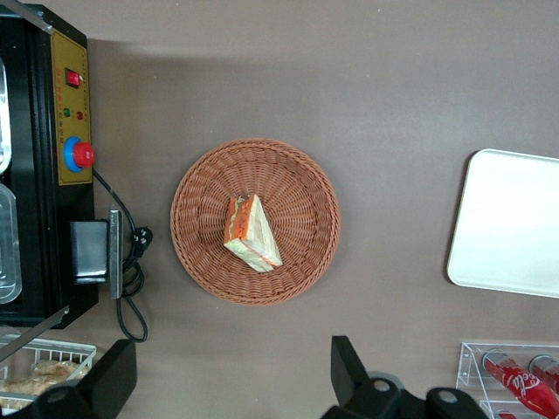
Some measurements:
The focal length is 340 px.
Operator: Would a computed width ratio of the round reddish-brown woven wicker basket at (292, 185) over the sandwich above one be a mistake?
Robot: no
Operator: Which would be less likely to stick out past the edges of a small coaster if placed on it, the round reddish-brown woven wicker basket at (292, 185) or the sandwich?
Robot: the sandwich
